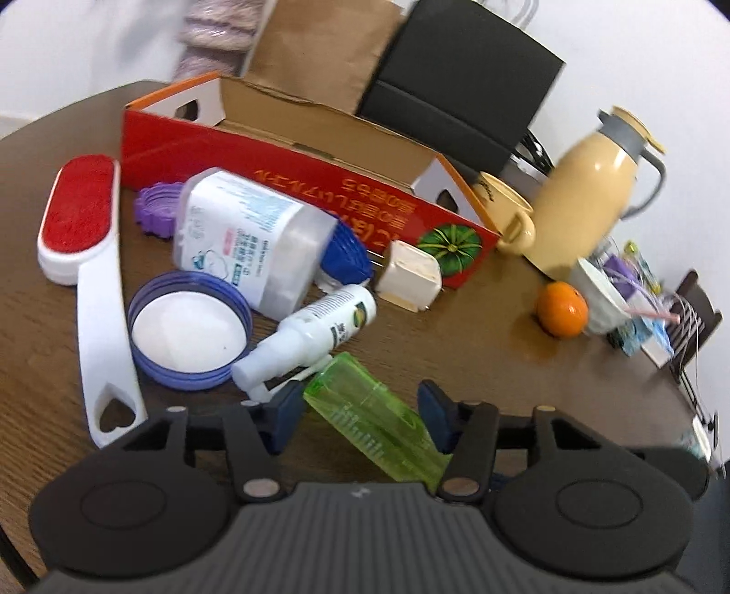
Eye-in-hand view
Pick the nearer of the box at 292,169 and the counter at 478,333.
box

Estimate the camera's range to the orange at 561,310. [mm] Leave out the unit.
329

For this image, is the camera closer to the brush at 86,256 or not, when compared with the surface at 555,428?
No.

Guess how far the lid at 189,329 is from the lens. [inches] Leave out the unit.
6.5

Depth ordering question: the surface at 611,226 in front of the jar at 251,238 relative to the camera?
No.

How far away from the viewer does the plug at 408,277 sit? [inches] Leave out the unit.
9.6

